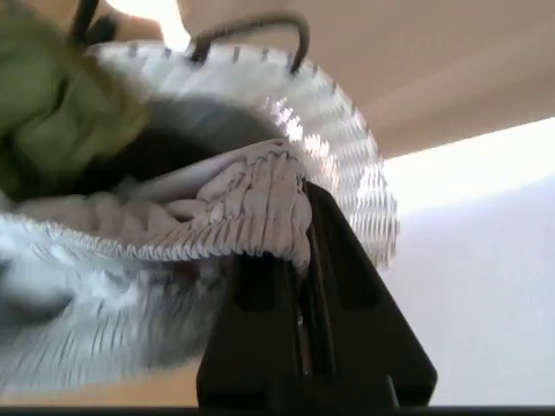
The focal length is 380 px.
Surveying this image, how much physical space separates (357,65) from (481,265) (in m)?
0.516

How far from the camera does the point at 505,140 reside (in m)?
0.791

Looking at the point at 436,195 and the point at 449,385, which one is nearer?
the point at 449,385

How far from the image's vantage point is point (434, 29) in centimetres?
75.6

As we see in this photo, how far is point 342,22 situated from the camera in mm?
815

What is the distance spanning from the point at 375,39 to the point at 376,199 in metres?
0.439

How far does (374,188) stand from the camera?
1.884ft

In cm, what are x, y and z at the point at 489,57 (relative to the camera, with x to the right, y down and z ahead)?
(42.5, -30.2, 76.3)

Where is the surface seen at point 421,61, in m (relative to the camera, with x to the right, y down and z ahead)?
(0.316, -0.321, 0.834)

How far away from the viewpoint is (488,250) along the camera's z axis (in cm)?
71.8

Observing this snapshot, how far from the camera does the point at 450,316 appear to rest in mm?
708

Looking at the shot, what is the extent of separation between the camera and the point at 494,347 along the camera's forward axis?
2.074 feet

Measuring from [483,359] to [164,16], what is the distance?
922 millimetres

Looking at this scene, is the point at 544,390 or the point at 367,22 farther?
the point at 367,22

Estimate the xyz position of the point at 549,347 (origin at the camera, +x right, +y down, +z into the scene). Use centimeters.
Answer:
(41.5, 21.2, 58.0)

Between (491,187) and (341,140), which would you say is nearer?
(341,140)

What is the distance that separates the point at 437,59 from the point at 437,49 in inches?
1.07

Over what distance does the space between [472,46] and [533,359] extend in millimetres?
585

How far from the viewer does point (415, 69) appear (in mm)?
854

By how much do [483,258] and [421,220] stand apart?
0.171 m

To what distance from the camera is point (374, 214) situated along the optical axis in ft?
1.886
